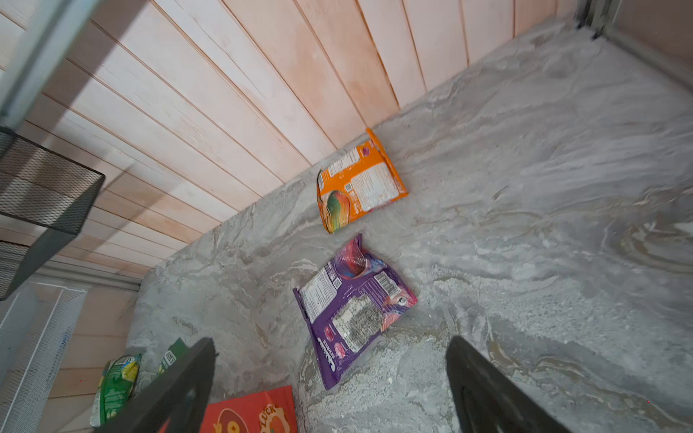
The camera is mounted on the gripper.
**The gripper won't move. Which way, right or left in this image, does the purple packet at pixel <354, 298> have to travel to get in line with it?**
Left

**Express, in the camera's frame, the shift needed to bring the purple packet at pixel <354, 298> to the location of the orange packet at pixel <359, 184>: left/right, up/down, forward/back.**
Right 1 in, up 6 in, forward 3 in

